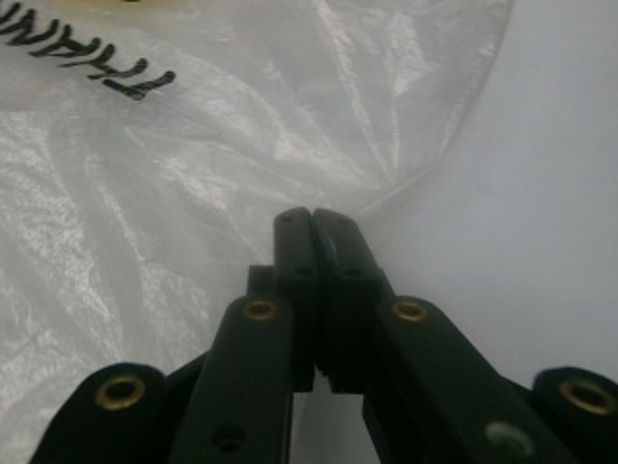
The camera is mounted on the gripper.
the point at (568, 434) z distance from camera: 5.7 cm
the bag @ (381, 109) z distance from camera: 16.3 cm
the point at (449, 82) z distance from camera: 16.8 cm
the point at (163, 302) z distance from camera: 11.5 cm
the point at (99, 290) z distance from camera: 11.6 cm
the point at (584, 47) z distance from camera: 18.5 cm
